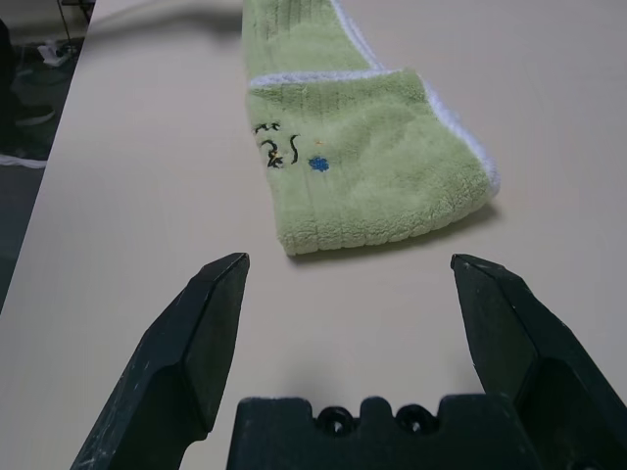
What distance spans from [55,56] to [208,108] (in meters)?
1.514

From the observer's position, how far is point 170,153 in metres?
0.258

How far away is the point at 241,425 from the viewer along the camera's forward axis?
0.061 meters

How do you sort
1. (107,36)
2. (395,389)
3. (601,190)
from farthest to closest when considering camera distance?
(107,36)
(601,190)
(395,389)

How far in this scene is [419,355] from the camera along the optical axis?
159mm

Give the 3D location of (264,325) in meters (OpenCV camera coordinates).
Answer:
(-0.020, 0.039, 0.172)

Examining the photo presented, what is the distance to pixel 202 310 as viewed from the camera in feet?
0.287

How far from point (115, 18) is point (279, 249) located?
388 mm

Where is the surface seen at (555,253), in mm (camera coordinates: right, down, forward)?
(123, 7, 190)

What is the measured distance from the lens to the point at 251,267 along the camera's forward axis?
0.632ft

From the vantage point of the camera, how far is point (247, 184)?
0.770 ft

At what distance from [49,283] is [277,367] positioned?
0.125 metres

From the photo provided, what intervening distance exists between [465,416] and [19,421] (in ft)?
0.554

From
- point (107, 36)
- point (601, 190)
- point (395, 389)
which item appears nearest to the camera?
point (395, 389)

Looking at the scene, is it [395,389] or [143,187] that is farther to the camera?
[143,187]

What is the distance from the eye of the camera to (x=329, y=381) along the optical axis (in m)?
0.154

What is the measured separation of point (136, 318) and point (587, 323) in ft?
0.654

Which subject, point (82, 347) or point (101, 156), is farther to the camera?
point (101, 156)

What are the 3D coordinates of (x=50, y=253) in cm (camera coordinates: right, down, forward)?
(-13.8, 0.8, 20.3)

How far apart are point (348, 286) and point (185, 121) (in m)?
0.184

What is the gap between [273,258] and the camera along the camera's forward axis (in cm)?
19.7

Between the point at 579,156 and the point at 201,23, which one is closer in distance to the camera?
the point at 579,156

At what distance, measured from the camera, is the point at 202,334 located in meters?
0.085
